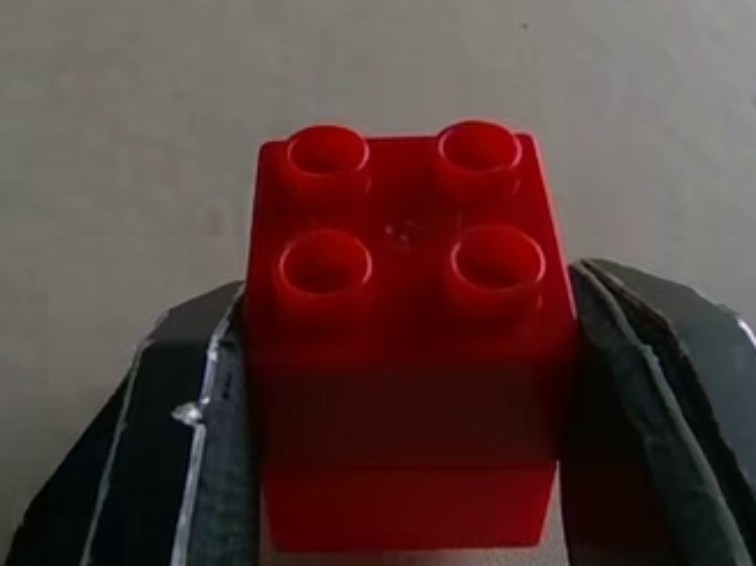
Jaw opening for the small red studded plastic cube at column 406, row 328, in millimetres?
Approximately 28 mm.
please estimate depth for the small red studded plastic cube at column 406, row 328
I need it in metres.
About 0.082 m from the camera.
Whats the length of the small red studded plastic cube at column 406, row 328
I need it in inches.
Best guess, 1.8 in.
